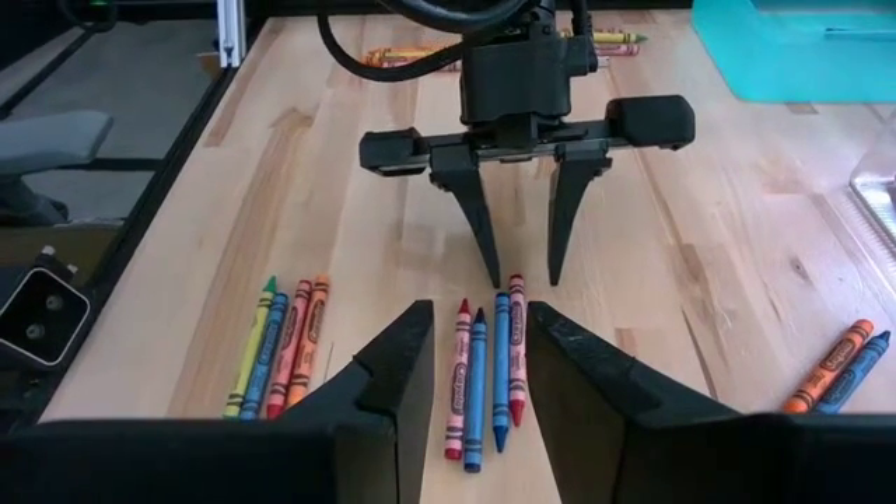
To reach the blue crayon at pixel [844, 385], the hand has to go right.
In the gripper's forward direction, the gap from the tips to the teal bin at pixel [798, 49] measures 30 cm.
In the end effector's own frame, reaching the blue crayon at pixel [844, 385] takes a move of 20 cm to the right, 9 cm down and 10 cm forward.
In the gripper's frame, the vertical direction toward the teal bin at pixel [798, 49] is up.
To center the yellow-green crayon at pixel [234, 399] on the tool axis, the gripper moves 12 cm to the left and 10 cm down.
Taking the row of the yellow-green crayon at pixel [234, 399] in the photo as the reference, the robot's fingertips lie above it.
